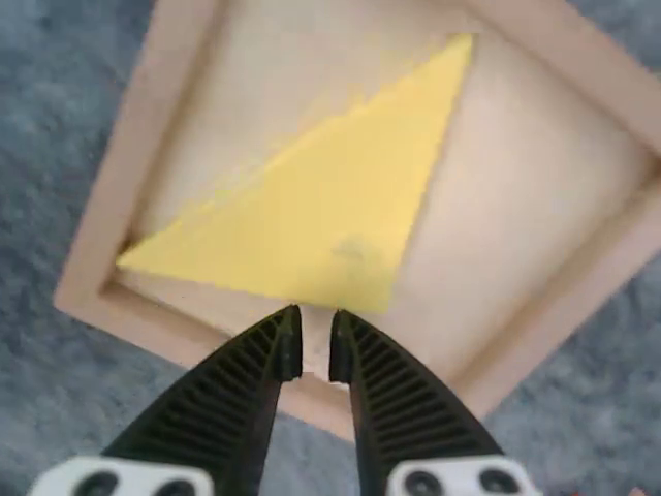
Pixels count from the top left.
Q1. Are the camera and the square wooden tray @ <102, 218> more than 200 mm apart? Answer yes or no.
A1. No.

Q2. How far is the point at <245, 48> from where the picture was taken? (Unit: millimetres)
A2. 97

Q3. Depth check: which is nearer the camera, the point at <576, 465> or the point at <348, 190>?
A3. point at <348, 190>

Q4. Kindly provide the distance between the point at <417, 433> and the square wooden tray @ <102, 218>. (Unit: millimetres)
A4. 85

Q5. which is nearer, the point at <321, 279> or the point at <417, 433>
A5. point at <417, 433>

Q6. Tell me the distance from the camera to the point at <542, 85>. (Unit: millimetres)
A6. 100

Q7. Using depth, how far is the point at <542, 85> from the point at <245, 48>? (Unit: millimetres)
A7. 63

Q8. Is the separation between the point at <576, 52> and the camera under 50 mm? Answer yes or no.
A8. No.

